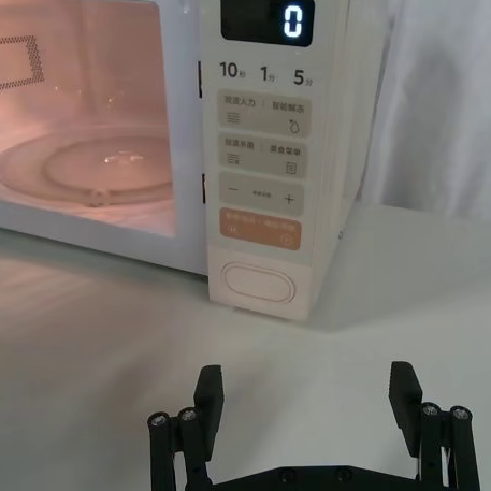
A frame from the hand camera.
(1) Estimate depth: the display at (255,17). (in cm) A rough figure will do. Say it as you would aloud.
Solution: Twenty-three centimetres.
(2) Guess the length of the button at (247,280). (in cm) A rough figure will do. Say it as you would aloud.
Solution: Six centimetres.
